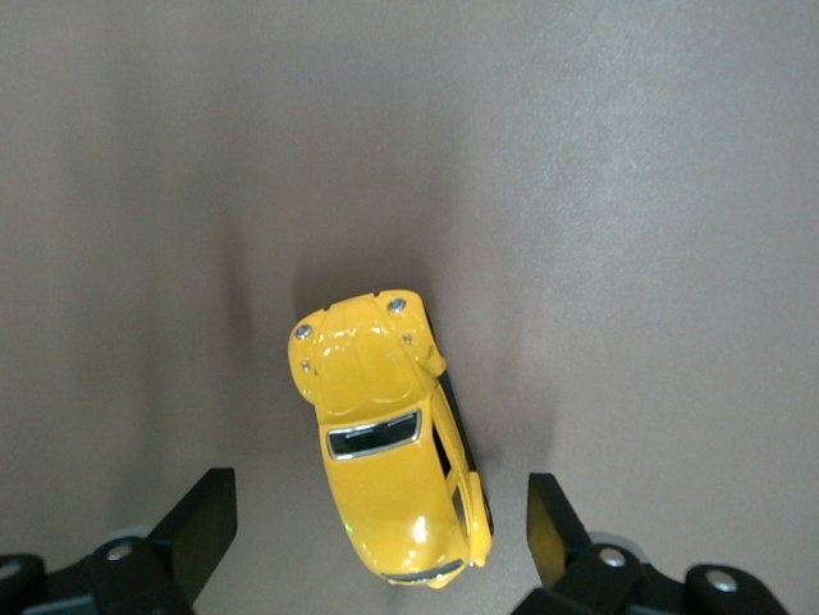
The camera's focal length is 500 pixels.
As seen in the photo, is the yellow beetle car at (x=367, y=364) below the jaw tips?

No

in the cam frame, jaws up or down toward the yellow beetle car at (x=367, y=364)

Up

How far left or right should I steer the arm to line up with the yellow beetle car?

Left by 4 mm

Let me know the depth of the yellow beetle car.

153 mm

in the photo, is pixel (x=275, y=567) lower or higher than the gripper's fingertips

Lower

